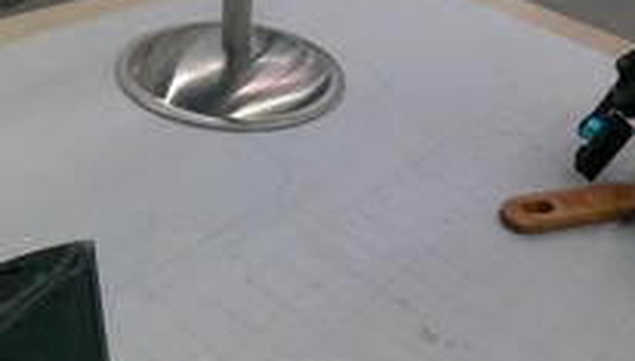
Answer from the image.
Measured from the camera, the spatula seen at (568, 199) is 36.8 centimetres away.
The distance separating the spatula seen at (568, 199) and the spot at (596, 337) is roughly 9.6 centimetres.
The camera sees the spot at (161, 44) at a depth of 46.9 centimetres.
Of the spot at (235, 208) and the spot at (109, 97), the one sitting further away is the spot at (109, 97).
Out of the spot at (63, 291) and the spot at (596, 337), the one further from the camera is the spot at (596, 337).
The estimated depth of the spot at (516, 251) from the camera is 34.1 centimetres.
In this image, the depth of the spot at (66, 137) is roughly 38.0 centimetres.
